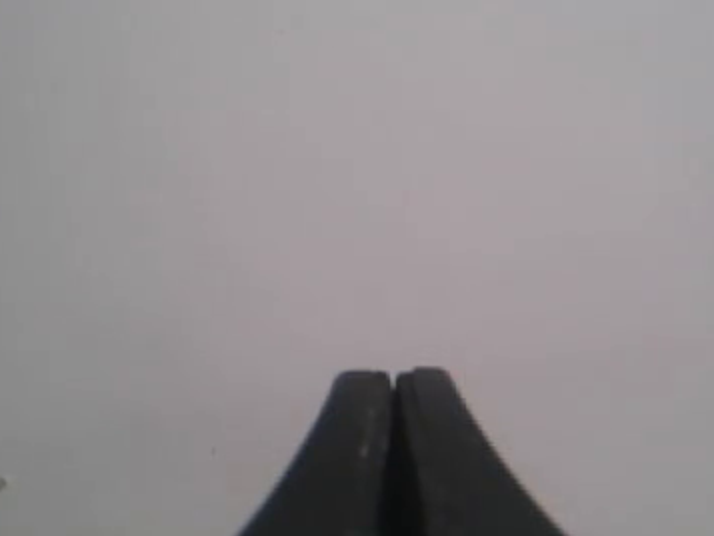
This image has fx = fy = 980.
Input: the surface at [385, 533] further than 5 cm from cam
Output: Yes
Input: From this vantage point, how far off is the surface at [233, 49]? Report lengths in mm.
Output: About 613 mm
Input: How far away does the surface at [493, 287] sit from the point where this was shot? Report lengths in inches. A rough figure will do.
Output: About 26 in
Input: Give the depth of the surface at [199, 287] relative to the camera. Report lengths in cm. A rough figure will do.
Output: About 67 cm
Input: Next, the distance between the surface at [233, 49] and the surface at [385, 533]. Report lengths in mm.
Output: About 549 mm
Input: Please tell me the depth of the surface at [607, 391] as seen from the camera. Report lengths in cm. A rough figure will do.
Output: About 66 cm
